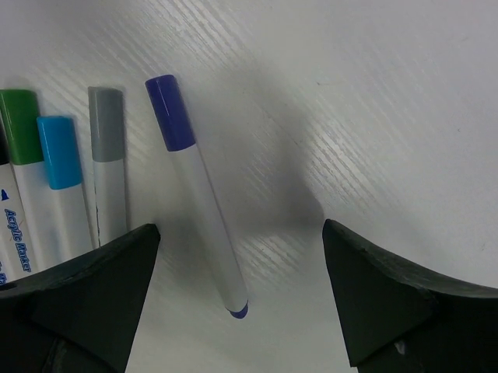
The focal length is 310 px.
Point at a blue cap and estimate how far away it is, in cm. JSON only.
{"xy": [163, 89], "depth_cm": 12.5}
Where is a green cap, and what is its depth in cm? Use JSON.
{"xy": [19, 112], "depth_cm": 12.4}
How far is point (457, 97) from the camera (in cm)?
14.1
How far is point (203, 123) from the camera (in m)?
0.136
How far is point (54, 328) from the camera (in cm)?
7.2
